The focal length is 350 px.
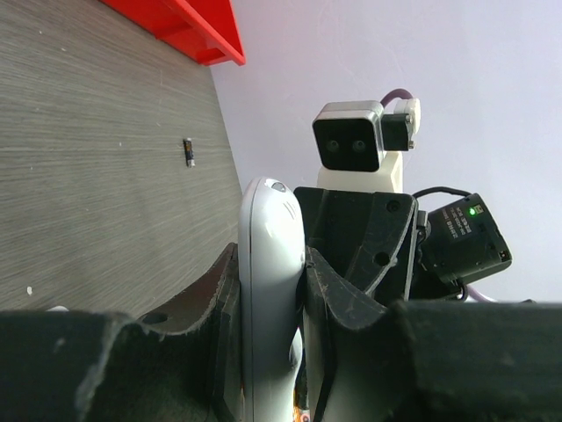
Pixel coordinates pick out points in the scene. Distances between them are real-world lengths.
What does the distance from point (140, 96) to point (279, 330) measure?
0.378m

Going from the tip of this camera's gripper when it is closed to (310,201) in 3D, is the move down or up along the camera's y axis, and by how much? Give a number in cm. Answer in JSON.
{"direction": "up", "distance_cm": 2.5}

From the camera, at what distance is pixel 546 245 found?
0.669 meters

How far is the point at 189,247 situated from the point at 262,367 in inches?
13.76

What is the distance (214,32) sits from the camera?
0.472 metres

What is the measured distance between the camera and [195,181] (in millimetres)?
498

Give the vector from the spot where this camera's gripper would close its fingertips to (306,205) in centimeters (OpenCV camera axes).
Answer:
(1.9, -2.3, 6.9)

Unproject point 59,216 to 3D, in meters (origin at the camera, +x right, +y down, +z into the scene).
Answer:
(-0.162, 0.003, 0.249)

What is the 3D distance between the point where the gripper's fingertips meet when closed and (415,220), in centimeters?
9.5

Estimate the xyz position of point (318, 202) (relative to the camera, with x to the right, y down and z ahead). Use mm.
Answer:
(23, -6, 216)

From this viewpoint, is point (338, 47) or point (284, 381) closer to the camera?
point (284, 381)

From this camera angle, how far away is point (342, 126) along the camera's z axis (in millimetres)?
212

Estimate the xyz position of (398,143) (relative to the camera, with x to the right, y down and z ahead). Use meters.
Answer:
(0.073, -0.043, 0.215)

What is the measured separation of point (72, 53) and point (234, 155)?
0.444 m

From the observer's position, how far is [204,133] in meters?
0.572

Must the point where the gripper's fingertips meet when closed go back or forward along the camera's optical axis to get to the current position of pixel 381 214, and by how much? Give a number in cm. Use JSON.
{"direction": "forward", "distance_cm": 4.1}

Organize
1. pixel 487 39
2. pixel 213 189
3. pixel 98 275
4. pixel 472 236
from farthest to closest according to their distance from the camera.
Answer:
pixel 487 39
pixel 213 189
pixel 98 275
pixel 472 236

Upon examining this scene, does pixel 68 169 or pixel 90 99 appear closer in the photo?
pixel 68 169

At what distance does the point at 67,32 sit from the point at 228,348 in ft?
1.109

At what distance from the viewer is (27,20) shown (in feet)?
0.850

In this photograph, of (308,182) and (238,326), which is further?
(308,182)

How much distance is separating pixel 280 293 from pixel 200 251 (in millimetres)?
380

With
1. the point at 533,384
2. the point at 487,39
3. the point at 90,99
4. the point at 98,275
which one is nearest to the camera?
the point at 533,384

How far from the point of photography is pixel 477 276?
27.0cm

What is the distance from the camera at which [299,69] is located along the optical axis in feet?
2.268

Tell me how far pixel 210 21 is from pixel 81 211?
0.494m

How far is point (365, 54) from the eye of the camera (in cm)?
66.8
